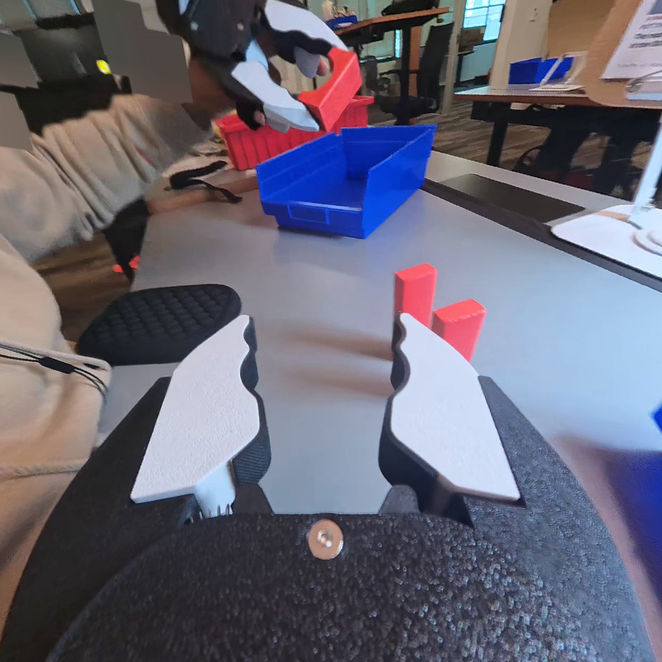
Q: what is distance of the surface at (140, 490) to the camera
A) 1 centimetre
B) 2 centimetres
C) 3 centimetres
D) 6 centimetres
A: D
Q: what is distance of the surface at (228, 67) to the camera
A) 28 centimetres
B) 15 centimetres
A: A
Q: what is distance of the surface at (527, 369) to the camera
A) 53 centimetres
B) 25 centimetres
C) 112 centimetres
D) 12 centimetres
A: B
Q: what is distance of the surface at (452, 172) to the camera
A) 66 centimetres
B) 41 centimetres
A: A
